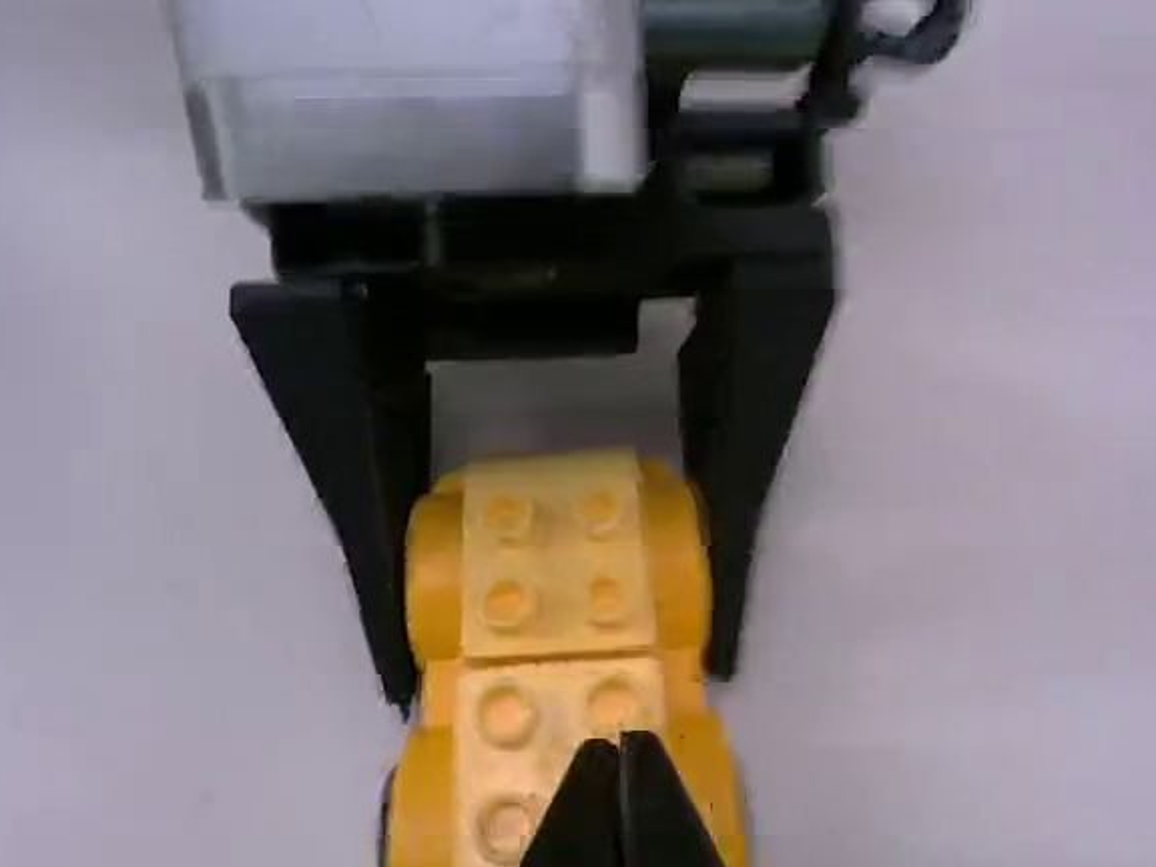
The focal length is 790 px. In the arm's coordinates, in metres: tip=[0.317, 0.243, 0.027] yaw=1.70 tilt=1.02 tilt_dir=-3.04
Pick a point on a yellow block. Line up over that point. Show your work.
Yellow block: pixel (556, 566)
Going straight down, the gripper lands at: (612, 856)
Gap right in the picture ~ -0.011 m
Gap up in the picture ~ 0.042 m
Picture right, in the arm's axes = (cos(yaw), sin(yaw)) = (cos(1.70), sin(1.70)) = (-0.129, 0.992)
Picture up, in the arm's axes = (-sin(yaw), cos(yaw)) = (-0.992, -0.129)
Move = gap right * picture right + gap up * picture up = -0.011 * (-0.129, 0.992) + 0.042 * (-0.992, -0.129) = (-0.040, -0.016) m
Goal = tip + move = (0.317, 0.243) + (-0.040, -0.016) = (0.277, 0.227) m
Distance to move = sqrt((-0.040)**2 + (-0.016)**2) = 0.043 m
Already lined up (within 0.02 m)? 0.043 >= 0.02, so no
